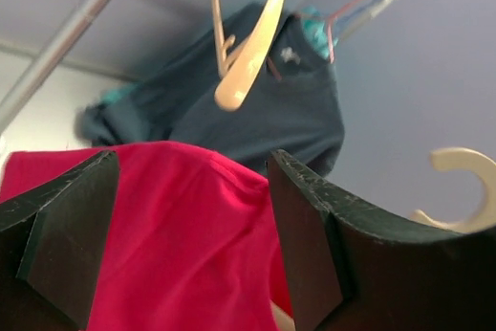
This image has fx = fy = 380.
my fingertips and the navy garment at (291, 114): how far apart?
A) 446 millimetres
B) 1834 millimetres
C) 904 millimetres
Answer:
A)
